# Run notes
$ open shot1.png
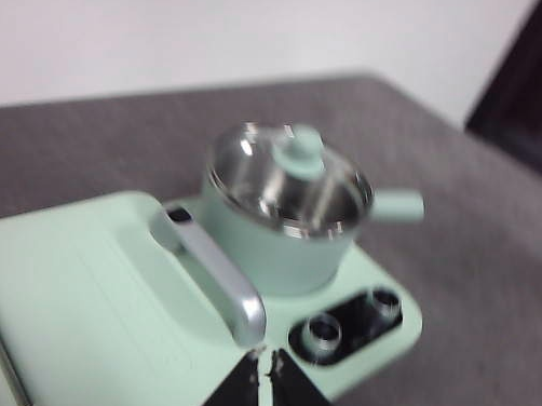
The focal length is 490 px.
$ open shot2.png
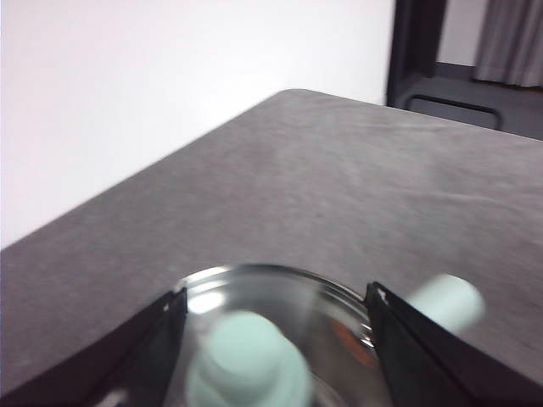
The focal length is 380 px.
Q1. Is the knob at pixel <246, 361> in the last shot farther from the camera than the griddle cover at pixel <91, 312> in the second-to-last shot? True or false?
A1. False

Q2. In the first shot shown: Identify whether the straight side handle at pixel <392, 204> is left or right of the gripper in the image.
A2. right

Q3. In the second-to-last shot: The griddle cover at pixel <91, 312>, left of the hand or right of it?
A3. left

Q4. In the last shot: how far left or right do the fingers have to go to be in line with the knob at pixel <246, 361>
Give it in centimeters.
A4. left by 1.3

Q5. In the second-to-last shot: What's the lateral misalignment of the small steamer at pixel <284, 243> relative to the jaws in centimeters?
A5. right by 1.4

